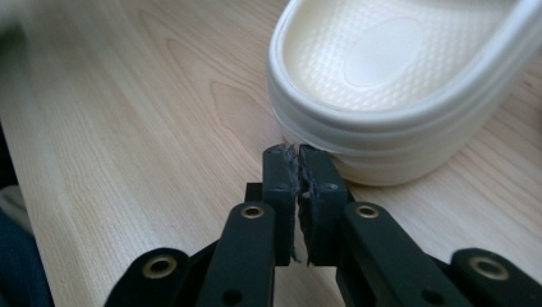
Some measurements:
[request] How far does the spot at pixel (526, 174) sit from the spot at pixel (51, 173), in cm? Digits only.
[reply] 24.0
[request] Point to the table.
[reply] (139, 120)
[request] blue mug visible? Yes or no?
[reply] No
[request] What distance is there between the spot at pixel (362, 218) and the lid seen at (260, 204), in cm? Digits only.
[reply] No lid in this image
